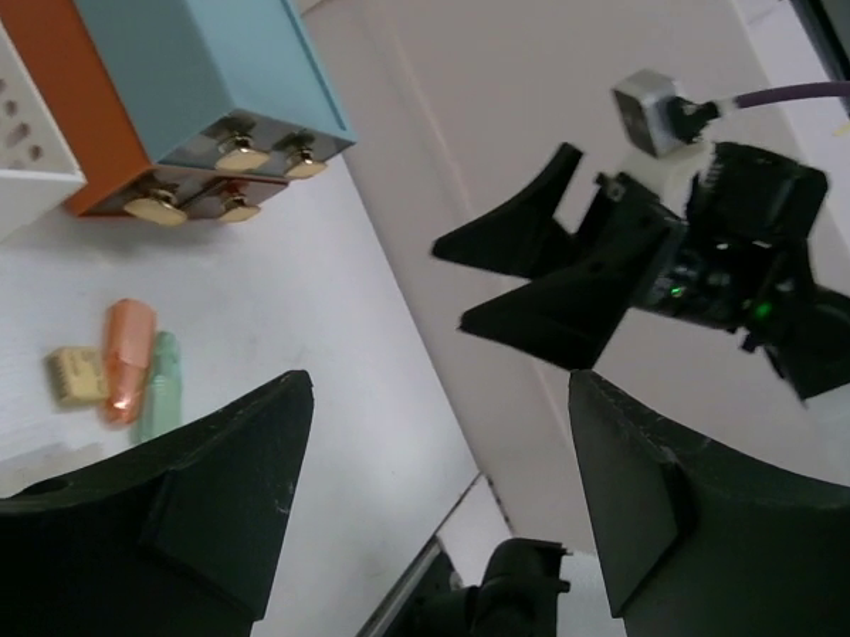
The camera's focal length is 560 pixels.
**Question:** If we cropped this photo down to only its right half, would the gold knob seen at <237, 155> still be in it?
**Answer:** no

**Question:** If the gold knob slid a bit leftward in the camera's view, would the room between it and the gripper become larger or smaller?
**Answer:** larger

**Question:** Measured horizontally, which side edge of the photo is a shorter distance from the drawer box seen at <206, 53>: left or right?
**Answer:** left

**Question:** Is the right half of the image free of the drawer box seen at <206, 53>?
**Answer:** yes

